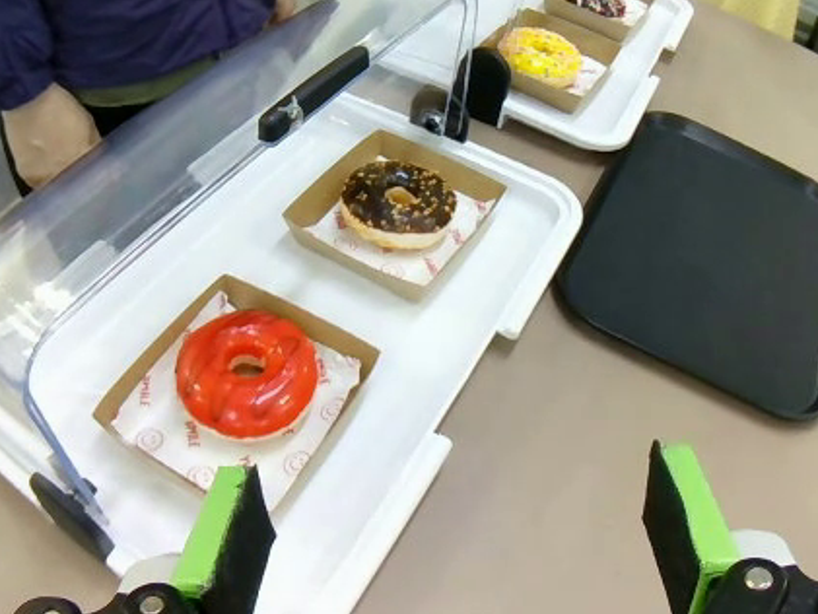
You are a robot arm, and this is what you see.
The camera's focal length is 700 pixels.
can you tell me if the square brown cardboard holder at (x=309, y=208) is down or up from the red-iced donut at (x=249, y=374) in the picture?
up
Would the chocolate-iced donut at (x=399, y=204) be too wide for fingers opened to 6 cm?
yes
For a robot that picked up the square brown cardboard holder at (x=309, y=208), which way would it carry it to reach the black tray at (x=706, y=259), left or right in the frame?
right
which direction does the black tray at (x=706, y=259) need to be dragged to reach the red-iced donut at (x=249, y=374), right or left?
left
Judging by the photo, is the red-iced donut at (x=249, y=374) more to the left or more to the right than the chocolate-iced donut at (x=399, y=204)?
left
The red-iced donut at (x=249, y=374) remains still. In the picture, must the chocolate-iced donut at (x=399, y=204) travel down or up to get to it?
down
